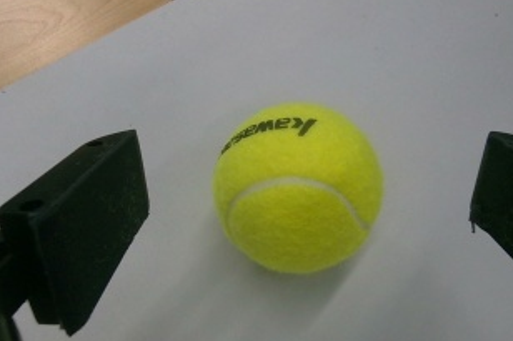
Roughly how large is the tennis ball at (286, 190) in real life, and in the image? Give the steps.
Real span: about 6.0 cm
Endpoints: (218, 214), (376, 161)
Span in the image = sqrt((376 - 218)^2 + (214 - 161)^2) = 167 px
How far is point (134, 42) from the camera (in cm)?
20.8
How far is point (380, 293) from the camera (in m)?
0.163
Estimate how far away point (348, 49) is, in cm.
23.0
